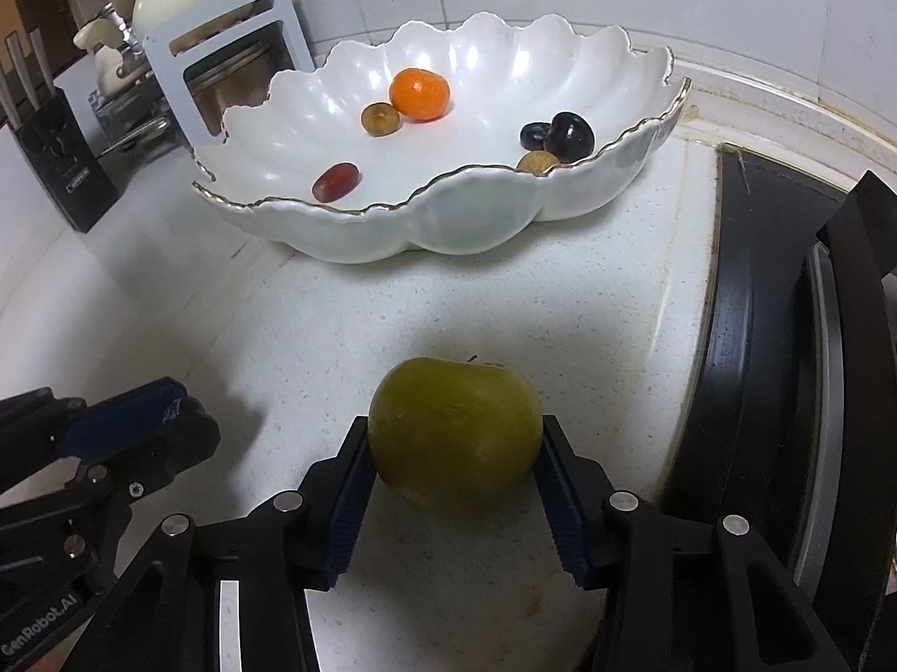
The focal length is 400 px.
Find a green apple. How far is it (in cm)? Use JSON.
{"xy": [454, 431], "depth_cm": 9.1}
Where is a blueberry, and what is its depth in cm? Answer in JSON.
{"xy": [569, 140], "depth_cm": 19.1}
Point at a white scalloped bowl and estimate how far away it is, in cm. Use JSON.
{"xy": [439, 186], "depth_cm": 10.5}
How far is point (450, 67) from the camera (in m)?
0.28
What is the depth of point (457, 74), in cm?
28.3
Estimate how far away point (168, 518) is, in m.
0.06
